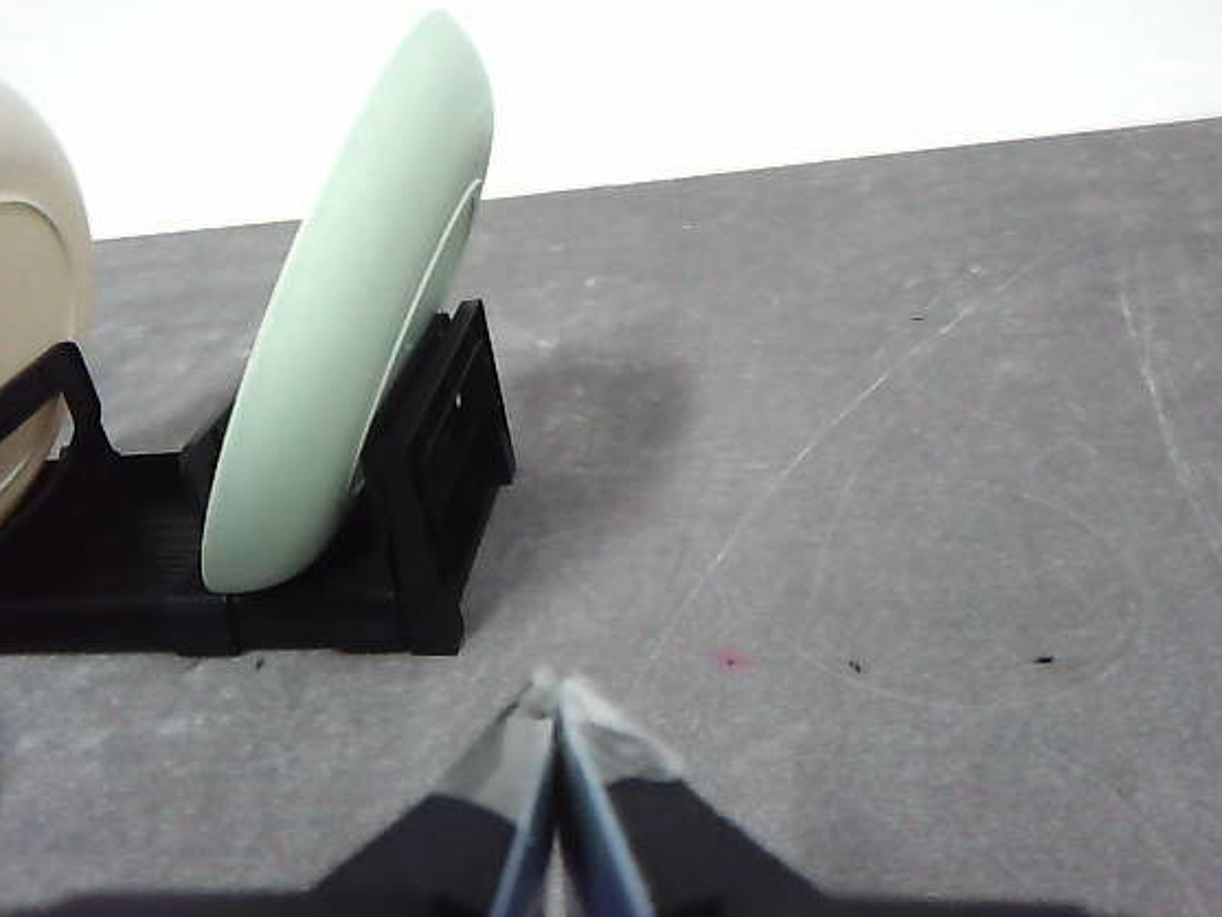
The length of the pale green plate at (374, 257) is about 17.5 cm.
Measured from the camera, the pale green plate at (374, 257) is 24.5 cm away.
